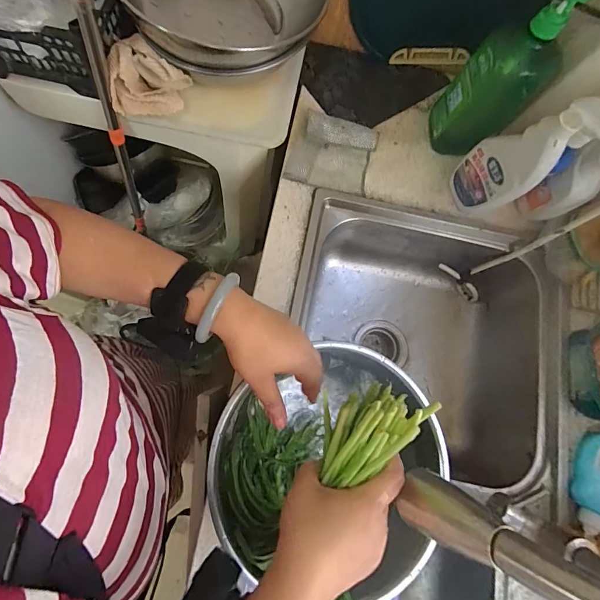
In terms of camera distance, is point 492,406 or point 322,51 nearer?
point 322,51

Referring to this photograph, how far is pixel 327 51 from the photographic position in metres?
0.700

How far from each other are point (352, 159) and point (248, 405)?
0.446m

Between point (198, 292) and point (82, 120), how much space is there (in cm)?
49.5

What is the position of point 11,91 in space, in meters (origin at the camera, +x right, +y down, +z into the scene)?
(-0.500, -0.362, 0.561)

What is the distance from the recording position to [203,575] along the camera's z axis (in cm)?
32.3

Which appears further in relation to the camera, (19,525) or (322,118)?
(322,118)

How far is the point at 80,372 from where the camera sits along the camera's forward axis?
293 mm

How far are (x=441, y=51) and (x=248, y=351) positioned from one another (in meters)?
0.669

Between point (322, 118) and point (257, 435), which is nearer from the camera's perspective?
point (257, 435)

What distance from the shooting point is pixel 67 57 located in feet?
1.561

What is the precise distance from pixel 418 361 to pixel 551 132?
1.581 ft

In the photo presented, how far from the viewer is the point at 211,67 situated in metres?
0.480

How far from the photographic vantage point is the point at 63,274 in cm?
33.5

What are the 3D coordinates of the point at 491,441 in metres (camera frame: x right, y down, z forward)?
(0.325, 0.241, 0.744)

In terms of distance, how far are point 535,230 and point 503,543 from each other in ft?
1.803

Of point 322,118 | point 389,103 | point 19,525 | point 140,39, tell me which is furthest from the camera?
point 389,103

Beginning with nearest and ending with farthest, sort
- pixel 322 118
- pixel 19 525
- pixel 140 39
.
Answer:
pixel 19 525 < pixel 140 39 < pixel 322 118

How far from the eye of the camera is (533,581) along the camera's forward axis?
0.958ft

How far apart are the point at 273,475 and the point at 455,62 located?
760 mm

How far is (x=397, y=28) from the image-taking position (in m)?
0.664

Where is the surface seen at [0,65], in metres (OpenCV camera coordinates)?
(-0.471, -0.369, 0.502)

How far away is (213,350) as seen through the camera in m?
1.108
